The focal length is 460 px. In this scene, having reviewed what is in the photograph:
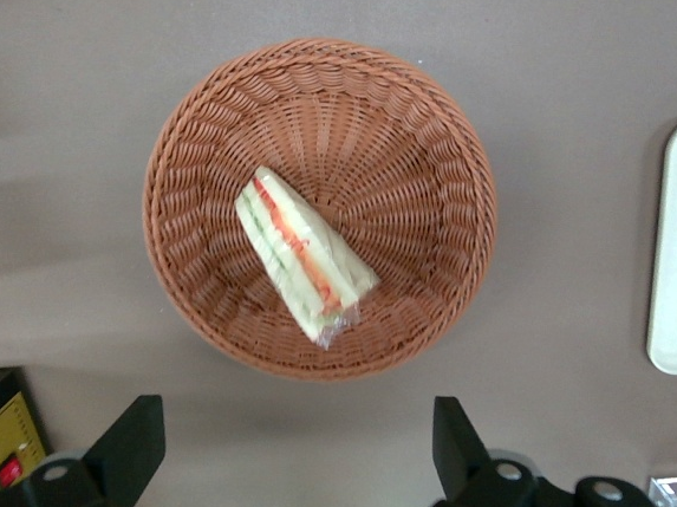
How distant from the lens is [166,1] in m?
0.37

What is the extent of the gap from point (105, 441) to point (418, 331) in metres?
0.33

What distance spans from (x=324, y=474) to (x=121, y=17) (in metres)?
0.51

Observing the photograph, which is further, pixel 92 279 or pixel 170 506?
pixel 170 506

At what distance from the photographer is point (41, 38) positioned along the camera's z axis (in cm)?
38.3

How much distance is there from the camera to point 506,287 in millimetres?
456

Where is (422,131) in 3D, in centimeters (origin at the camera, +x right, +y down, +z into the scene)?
(7.0, -10.1, 38.2)

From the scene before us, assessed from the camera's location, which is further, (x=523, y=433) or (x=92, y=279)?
(x=523, y=433)

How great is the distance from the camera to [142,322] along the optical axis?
18.66 inches

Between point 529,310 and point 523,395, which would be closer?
point 529,310

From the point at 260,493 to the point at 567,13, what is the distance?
1.936ft

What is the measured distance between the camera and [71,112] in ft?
1.32

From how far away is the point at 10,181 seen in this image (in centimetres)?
42.4

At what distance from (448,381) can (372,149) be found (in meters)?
0.26

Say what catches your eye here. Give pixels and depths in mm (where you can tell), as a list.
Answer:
- sandwich (304, 254): 346 mm
- basket (318, 207)

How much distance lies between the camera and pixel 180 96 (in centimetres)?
39.8

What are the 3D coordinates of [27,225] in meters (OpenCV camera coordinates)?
(-0.300, -0.027, 0.439)

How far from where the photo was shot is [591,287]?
456 millimetres
